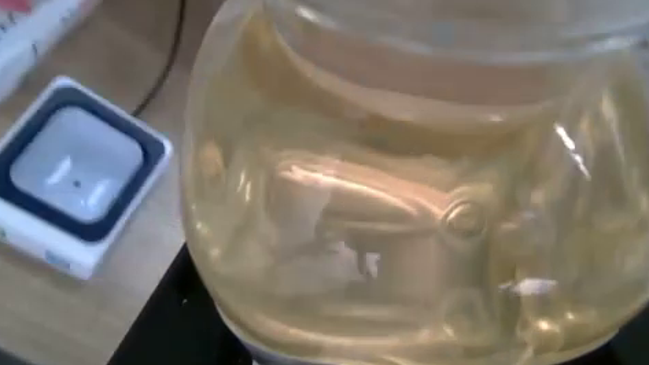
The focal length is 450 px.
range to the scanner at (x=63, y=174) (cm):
33
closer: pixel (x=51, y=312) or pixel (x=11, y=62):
pixel (x=11, y=62)
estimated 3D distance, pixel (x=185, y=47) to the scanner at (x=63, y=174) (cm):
19
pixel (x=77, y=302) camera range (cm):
36
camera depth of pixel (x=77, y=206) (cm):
33
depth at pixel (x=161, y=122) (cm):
43
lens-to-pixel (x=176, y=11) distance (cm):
47
